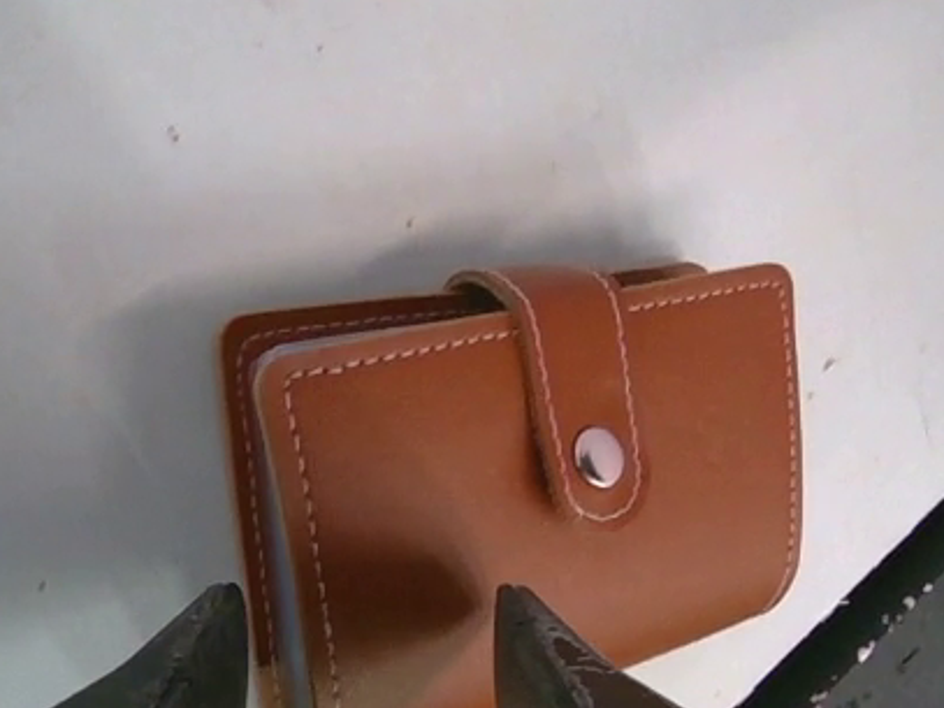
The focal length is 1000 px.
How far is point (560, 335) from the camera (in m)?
0.155
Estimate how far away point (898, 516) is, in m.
0.248
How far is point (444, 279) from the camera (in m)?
0.175
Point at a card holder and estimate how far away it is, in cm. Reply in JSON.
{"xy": [520, 428], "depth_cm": 15.4}
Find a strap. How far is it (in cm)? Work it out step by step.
Location: (560, 300)
Edges: (524, 268), (637, 502)
Span in pixels = sqrt((637 - 524)**2 + (502 - 268)**2) = 260 px
Actual span ~ 4.2 cm
Depth = focal length * actual span / span in pixels = 1000 * 4.2 / 260 = 16.2 cm
